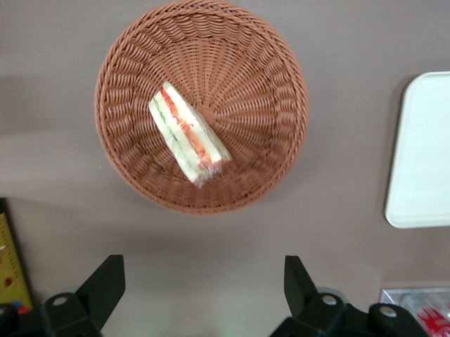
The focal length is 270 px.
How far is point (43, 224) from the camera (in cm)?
48.5
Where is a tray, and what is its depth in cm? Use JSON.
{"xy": [422, 147], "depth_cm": 45.2}
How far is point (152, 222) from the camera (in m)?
0.489
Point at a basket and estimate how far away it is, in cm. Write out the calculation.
Location: (268, 85)
Edge pixels: (95, 107), (307, 107)
Size in the image = 307 - 95 = 212 px
True size ~ 28.7 cm
Depth = focal length * true size / size in the image = 270 * 28.7 / 212 = 36.6 cm
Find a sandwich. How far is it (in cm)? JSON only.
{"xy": [189, 133], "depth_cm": 34.0}
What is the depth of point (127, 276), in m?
0.526
